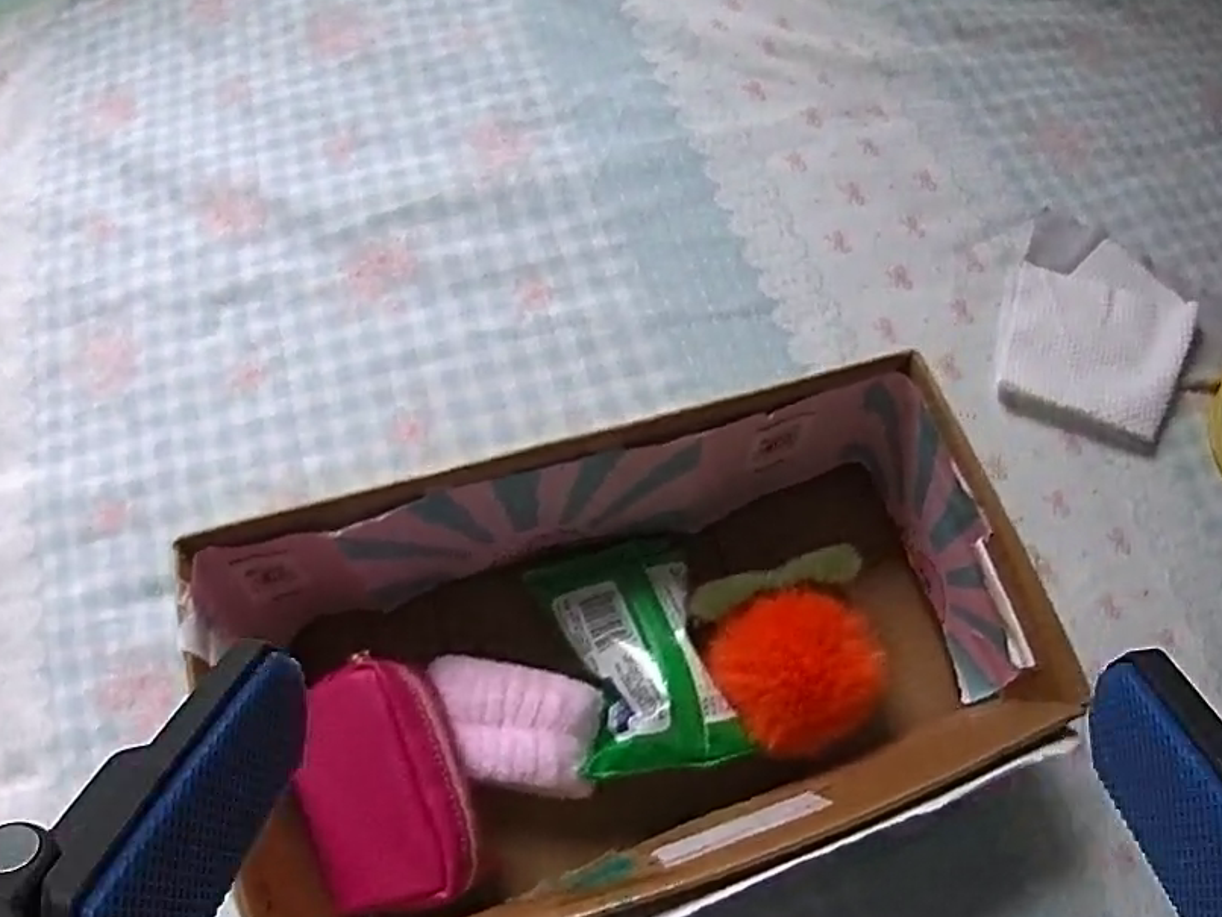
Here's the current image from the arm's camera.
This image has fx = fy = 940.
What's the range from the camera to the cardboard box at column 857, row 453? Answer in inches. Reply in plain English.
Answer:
From where the picture was taken, the cardboard box at column 857, row 453 is about 17.7 in away.
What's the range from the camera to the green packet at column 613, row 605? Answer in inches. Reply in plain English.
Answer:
From where the picture was taken, the green packet at column 613, row 605 is about 15.5 in away.
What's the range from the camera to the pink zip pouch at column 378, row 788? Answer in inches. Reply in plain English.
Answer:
From where the picture was taken, the pink zip pouch at column 378, row 788 is about 12.6 in away.
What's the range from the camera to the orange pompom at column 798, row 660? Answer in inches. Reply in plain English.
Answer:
From where the picture was taken, the orange pompom at column 798, row 660 is about 14.4 in away.
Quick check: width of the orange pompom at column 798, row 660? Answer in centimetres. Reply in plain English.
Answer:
In reality, the orange pompom at column 798, row 660 is 6.6 cm wide.
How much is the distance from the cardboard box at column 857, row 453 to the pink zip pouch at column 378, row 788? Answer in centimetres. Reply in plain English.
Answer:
The cardboard box at column 857, row 453 and the pink zip pouch at column 378, row 788 are 26.8 cm apart.
